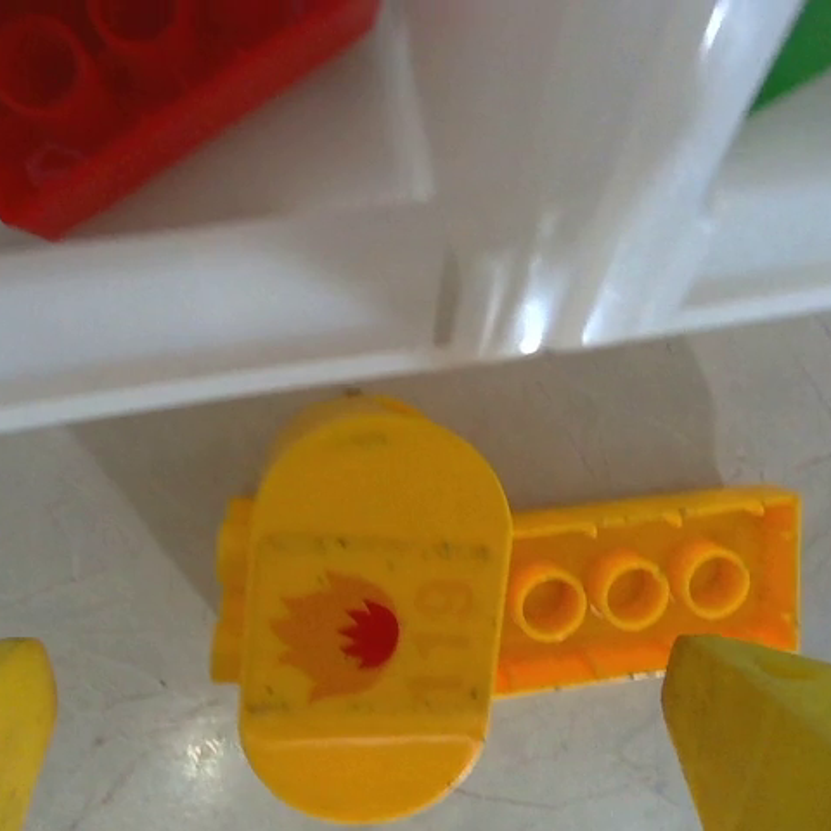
**Question:** Moving the red lego near (120, 87) horizontally to reach the orange lego plate near (639, 589): right or left?
**Answer:** Right.

**Question:** Relative to where the red lego near (120, 87) is in the frame, is the orange lego plate near (639, 589) up or down?
**Answer:** Down.

**Question:** would the gripper's fingertips end up beyond the red lego near (120, 87) after going 5 centimeters forward? Write 1 for yes and 0 for no.
**Answer:** 1

